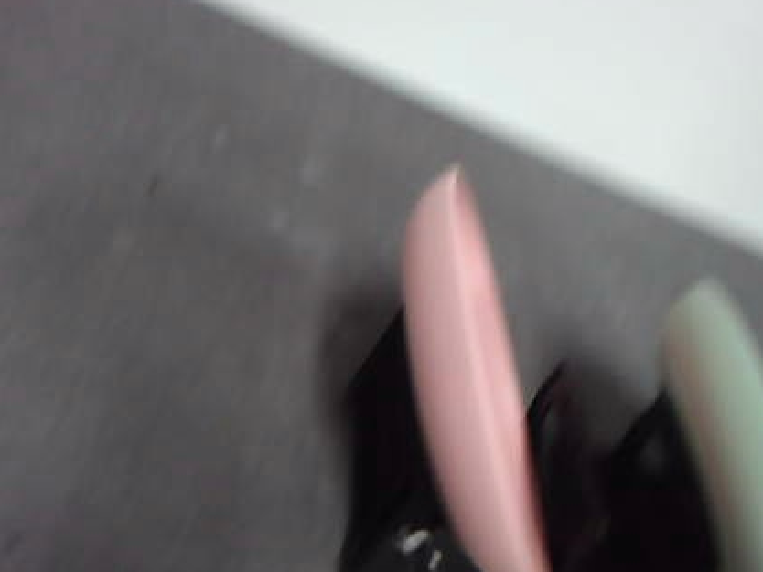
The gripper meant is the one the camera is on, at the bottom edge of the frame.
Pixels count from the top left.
**How much approach distance remains between the fingertips and the pink plate seen at (471, 395)? Roughly is fine.**
158 millimetres

**Work out how far left or right the pink plate seen at (471, 395) is from the claw. Roughly is fine.**
17 millimetres right

